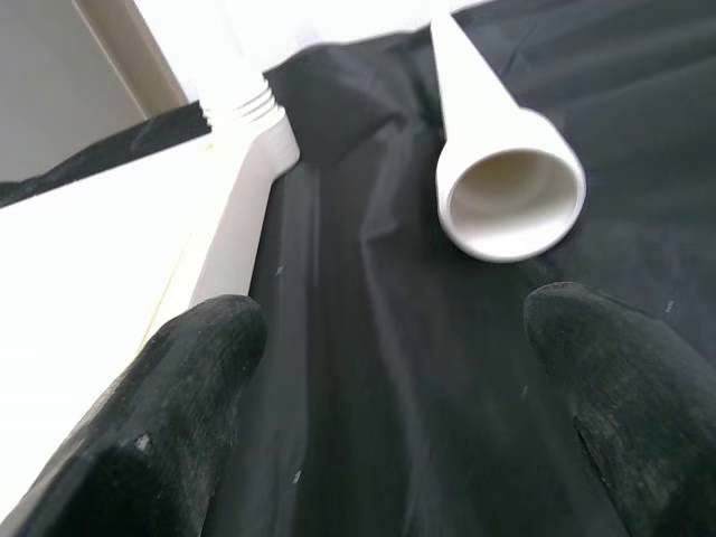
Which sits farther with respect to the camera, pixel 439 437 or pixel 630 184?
pixel 630 184

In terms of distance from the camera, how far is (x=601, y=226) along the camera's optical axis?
0.19 metres

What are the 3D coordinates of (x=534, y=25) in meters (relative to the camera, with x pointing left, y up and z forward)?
(-0.161, 0.219, 0.412)

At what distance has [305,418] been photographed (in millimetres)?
157

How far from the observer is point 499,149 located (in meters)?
0.17

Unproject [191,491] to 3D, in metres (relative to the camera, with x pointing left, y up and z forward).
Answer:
(0.025, -0.034, 0.065)

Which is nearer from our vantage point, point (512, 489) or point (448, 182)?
point (512, 489)

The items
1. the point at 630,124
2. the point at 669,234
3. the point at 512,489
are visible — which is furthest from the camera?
the point at 630,124

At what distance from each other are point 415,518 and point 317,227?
0.556 ft

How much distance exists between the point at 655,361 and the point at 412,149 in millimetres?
245

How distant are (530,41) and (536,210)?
10.43 inches

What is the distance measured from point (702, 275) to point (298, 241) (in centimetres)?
18.4

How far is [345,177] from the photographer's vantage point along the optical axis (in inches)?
11.68

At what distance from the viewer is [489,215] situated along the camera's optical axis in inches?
8.03

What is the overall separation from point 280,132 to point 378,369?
21.8cm

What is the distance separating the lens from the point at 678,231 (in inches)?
6.81

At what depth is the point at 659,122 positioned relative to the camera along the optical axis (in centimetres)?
23.5

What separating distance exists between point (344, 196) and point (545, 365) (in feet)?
0.65

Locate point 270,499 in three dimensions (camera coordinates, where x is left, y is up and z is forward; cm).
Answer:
(2.8, -7.4, 13.9)

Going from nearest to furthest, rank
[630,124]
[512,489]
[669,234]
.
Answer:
[512,489]
[669,234]
[630,124]

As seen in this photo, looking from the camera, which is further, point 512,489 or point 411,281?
point 411,281

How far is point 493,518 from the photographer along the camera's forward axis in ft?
0.37

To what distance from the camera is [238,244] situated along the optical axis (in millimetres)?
243
